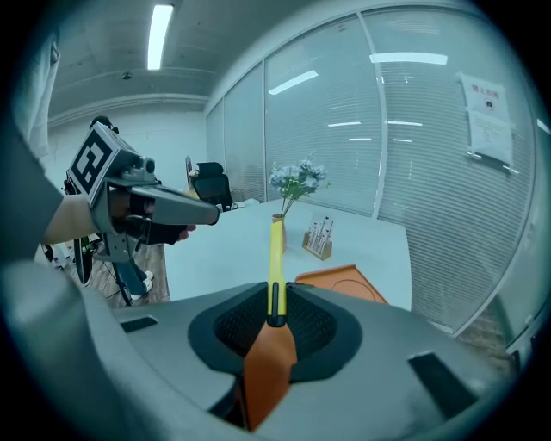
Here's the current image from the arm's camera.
1. If you measured from the camera, would the spot at [171, 130] or the spot at [287, 231] be closer?
The spot at [287, 231] is the nearer one.
2. Camera distance of the spot at [214, 167] in m?
Looks like 1.41 meters.
3. If I'm looking through this camera, how far away is the spot at [208, 139] in m?
Somewhere near 2.56 meters.
4. Which of the spot at [314, 238] and the spot at [214, 118] is at the front, depth-wise?
the spot at [314, 238]
5. How far into the scene is the spot at [368, 242], counting from the camera in m?
About 0.47 meters.
